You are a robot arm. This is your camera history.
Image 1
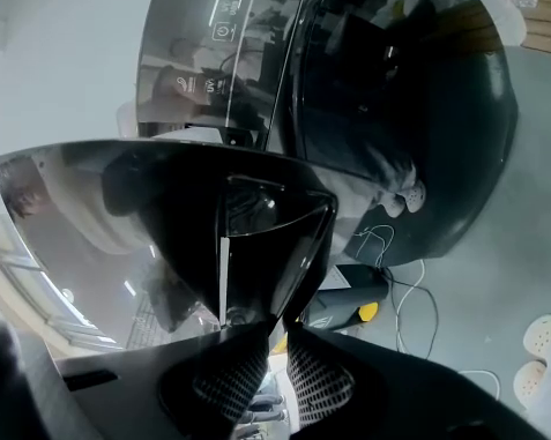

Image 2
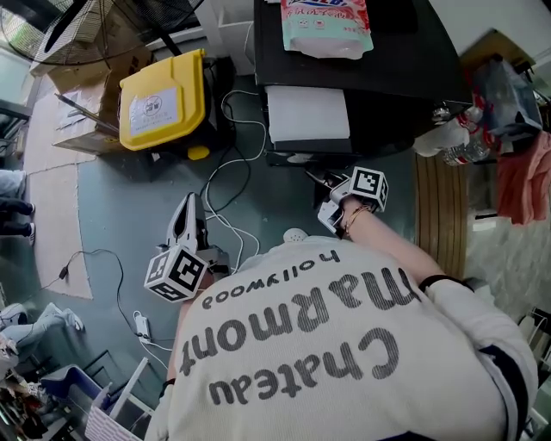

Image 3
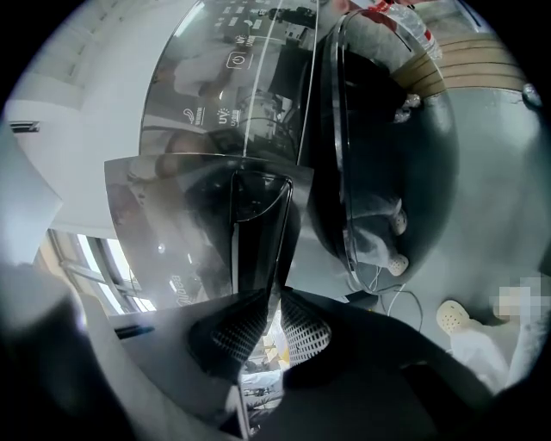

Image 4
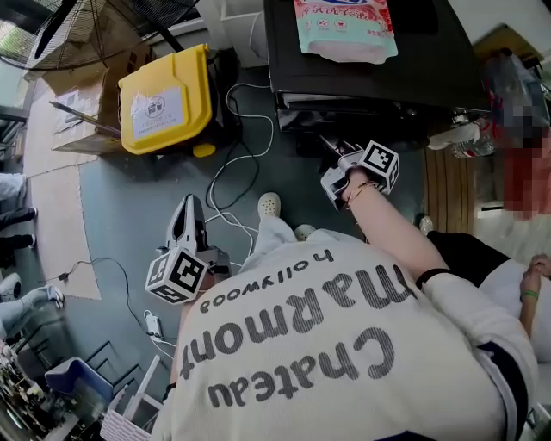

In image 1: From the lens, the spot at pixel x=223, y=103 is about 14 centimeters away.
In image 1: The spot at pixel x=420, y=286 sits 56 centimeters from the camera.
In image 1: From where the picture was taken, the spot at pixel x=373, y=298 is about 68 centimeters away.
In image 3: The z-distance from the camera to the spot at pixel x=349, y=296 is 55 centimeters.
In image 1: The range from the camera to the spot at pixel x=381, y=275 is 76 centimeters.
